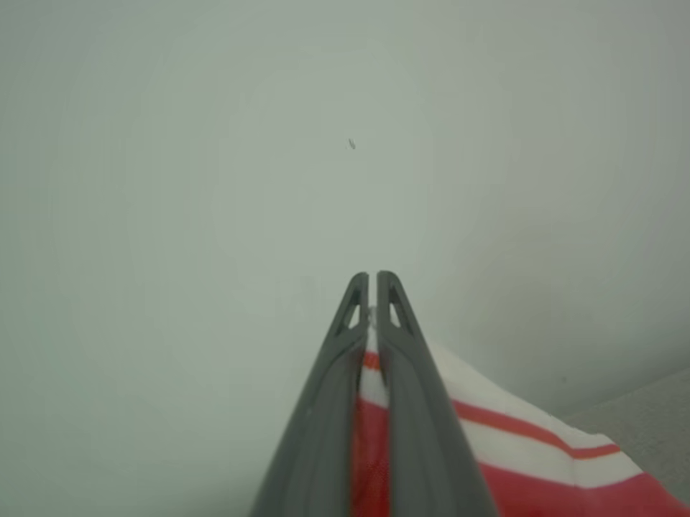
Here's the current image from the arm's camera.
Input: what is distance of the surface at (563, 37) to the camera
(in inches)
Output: 10.9
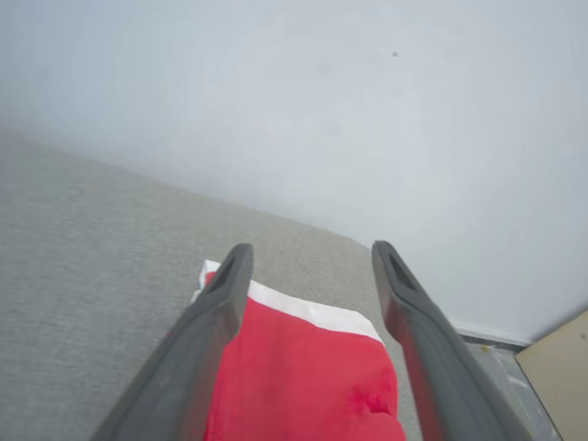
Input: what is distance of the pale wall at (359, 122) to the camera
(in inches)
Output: 16.5
